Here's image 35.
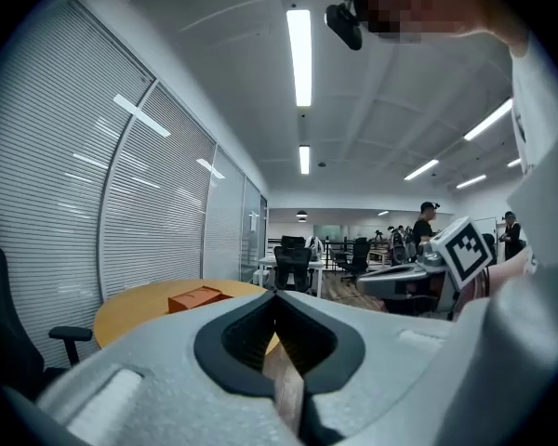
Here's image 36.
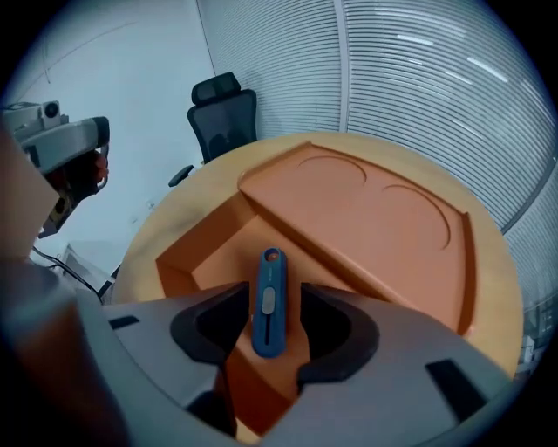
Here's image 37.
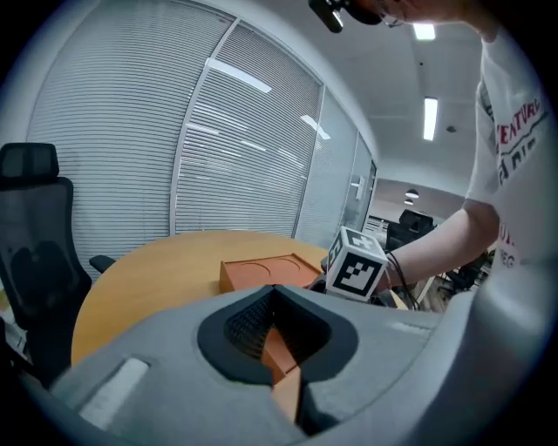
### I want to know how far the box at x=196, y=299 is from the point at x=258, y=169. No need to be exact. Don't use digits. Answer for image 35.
three hundred fifty-three centimetres

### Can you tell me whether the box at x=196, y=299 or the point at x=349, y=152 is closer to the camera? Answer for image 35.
the box at x=196, y=299

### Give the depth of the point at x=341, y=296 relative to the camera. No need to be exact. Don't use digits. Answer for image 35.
two hundred forty-one centimetres

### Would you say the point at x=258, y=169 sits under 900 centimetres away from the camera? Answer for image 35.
yes

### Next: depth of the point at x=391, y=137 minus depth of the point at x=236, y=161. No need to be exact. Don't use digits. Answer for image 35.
thirty-seven centimetres

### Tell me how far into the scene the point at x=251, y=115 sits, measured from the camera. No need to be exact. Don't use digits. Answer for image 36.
seventy-six centimetres

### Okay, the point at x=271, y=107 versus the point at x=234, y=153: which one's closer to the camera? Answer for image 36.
the point at x=234, y=153

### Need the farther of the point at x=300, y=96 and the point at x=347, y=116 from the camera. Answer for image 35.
the point at x=347, y=116

